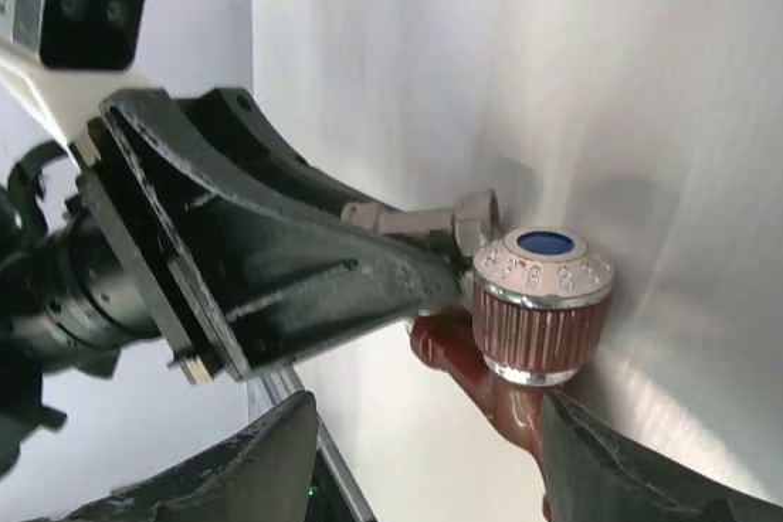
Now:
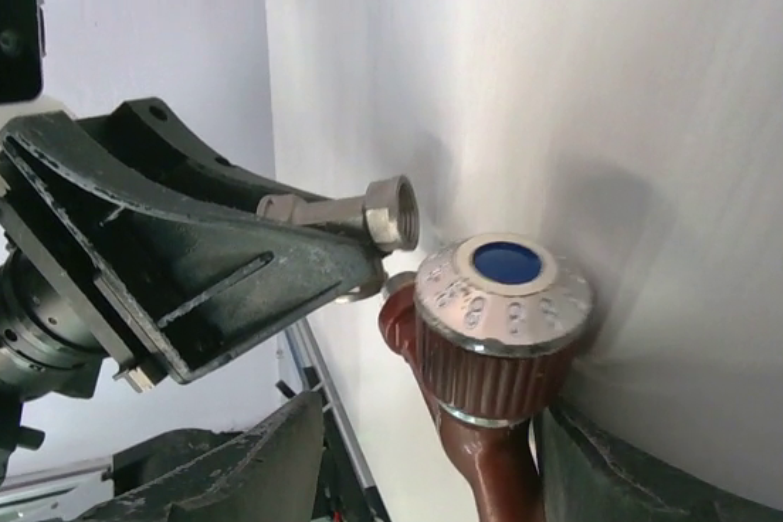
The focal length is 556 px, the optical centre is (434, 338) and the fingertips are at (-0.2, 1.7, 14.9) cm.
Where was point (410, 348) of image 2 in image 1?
[447, 353]
